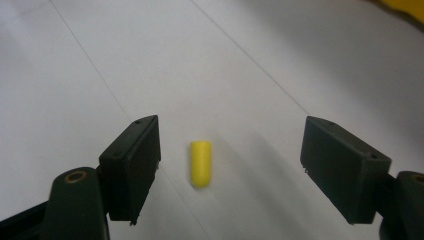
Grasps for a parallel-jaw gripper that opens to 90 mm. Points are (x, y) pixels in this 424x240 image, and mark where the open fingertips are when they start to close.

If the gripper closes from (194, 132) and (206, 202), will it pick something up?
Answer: Yes

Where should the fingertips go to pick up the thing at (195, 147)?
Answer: [[171, 165], [230, 165]]

